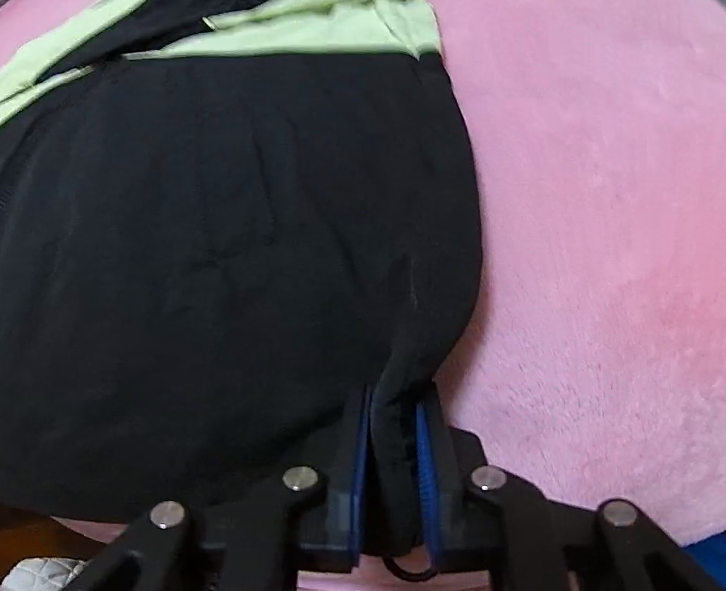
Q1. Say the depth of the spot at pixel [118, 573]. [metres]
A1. 0.055 m

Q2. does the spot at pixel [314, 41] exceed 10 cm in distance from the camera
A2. yep

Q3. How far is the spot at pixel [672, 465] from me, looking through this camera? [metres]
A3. 0.106 m

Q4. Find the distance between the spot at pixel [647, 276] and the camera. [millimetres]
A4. 132 mm

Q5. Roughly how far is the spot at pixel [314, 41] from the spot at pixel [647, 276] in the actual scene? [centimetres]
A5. 22.2 cm

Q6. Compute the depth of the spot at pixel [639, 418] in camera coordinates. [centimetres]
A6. 11.3 cm

